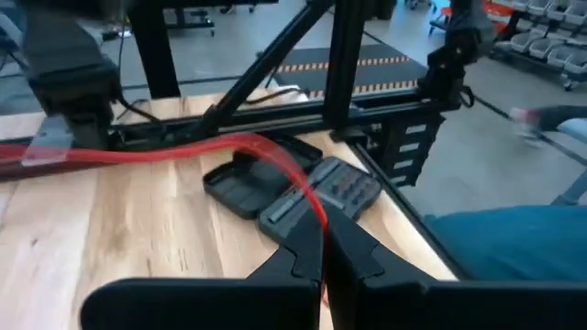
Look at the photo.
Question: Where along the depth axis is the surface at (55,85), counting from the camera?
1) 25.4 inches 2) 6.2 inches 3) 12.6 inches
Answer: 3) 12.6 inches

Question: How far off is the surface at (209,176) from whoever took this picture?
1) 8.7 inches 2) 15.2 inches 3) 5.0 inches
Answer: 2) 15.2 inches

Question: Would you say the surface at (171,208) sits under 27 inches away from the camera?
1) Yes 2) No
Answer: 1) Yes

